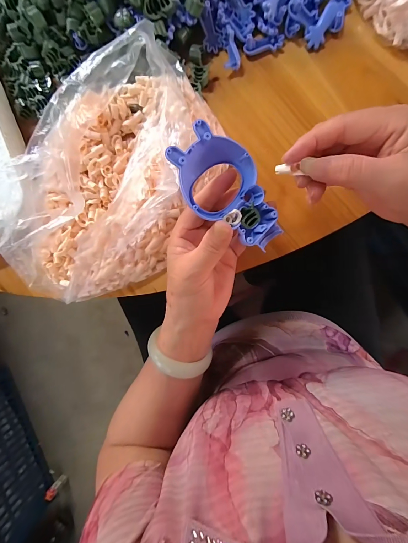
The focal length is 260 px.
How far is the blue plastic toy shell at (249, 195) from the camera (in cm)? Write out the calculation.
Opposite edges: (167, 149), (264, 250)
Actual size: about 11.0 cm
Apparent size = sqrt((264 - 167)^2 + (250 - 149)^2) = 140 px
Distance = focal length * actual size / apparent size = 260 * 11.0 / 140 = 20.4 cm
